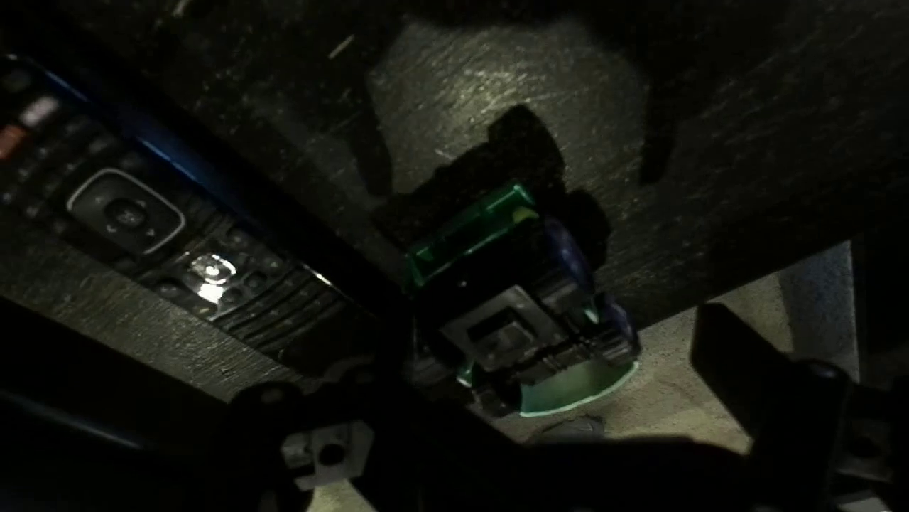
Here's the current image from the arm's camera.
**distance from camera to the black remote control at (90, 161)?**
5.6 inches

